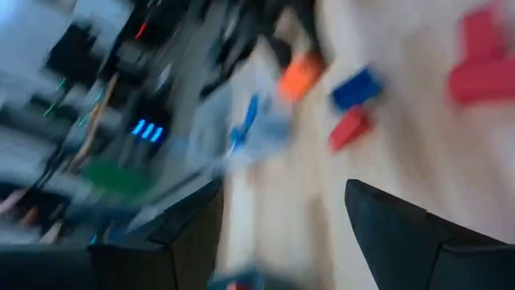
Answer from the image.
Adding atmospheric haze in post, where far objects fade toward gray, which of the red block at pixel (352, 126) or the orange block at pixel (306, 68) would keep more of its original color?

the orange block

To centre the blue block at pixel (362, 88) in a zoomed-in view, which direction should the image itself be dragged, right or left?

left

